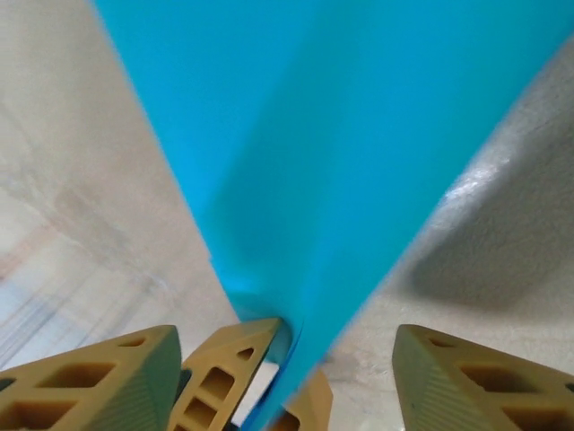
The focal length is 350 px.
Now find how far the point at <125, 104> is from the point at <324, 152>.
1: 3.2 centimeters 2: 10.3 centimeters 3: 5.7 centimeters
3
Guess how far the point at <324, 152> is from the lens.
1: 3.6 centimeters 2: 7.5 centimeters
2
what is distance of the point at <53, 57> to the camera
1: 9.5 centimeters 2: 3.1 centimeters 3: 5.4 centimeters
1
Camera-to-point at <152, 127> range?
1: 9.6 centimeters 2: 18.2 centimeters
1
